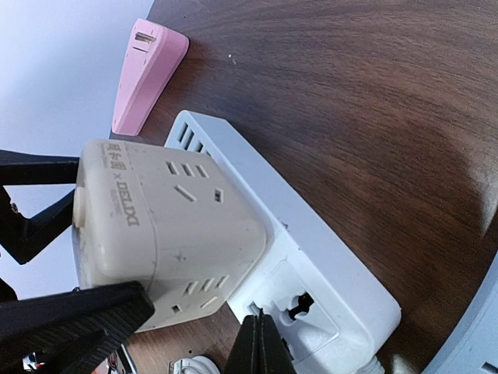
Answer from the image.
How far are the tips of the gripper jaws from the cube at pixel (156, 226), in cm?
Approx. 5.7 centimetres.

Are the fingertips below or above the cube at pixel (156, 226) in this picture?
Below.

